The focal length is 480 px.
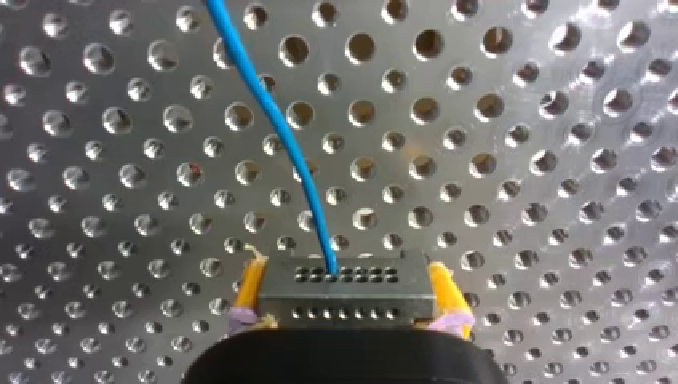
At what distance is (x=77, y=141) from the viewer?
0.532 ft

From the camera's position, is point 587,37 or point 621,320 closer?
point 587,37

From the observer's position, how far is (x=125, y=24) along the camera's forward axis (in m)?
0.144

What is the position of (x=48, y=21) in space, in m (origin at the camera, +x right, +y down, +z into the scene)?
(-0.087, -0.055, 0.143)

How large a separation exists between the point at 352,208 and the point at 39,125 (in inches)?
4.26

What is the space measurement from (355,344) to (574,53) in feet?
0.381

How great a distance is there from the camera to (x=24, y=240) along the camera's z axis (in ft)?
0.599

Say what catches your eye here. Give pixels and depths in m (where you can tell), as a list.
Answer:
- blue cable (277, 119)
- black connector (344, 290): 0.114 m

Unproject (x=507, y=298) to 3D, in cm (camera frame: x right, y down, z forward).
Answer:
(6.6, 3.7, 19.2)

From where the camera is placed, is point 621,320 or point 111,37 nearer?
point 111,37

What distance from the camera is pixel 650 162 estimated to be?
0.531ft

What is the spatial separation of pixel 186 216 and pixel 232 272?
0.096 feet

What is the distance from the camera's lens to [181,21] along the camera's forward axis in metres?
0.142

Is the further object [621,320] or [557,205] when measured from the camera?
[621,320]

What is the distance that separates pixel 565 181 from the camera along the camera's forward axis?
16.8 centimetres

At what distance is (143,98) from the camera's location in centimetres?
15.5

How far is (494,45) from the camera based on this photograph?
146mm

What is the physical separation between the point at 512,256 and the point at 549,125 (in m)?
0.052
